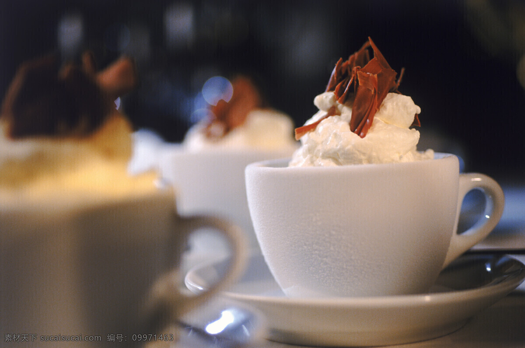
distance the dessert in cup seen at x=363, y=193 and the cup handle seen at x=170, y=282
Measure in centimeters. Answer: It's about 8.2 centimeters.
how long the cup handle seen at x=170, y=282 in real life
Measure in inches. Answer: About 2.0 inches.
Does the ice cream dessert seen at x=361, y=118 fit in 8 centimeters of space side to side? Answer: Yep
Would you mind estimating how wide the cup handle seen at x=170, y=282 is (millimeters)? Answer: 21 millimeters, roughly.
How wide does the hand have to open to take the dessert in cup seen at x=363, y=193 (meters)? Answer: That'd be about 0.104 meters.
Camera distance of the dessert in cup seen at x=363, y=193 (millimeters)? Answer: Looks like 268 millimeters.
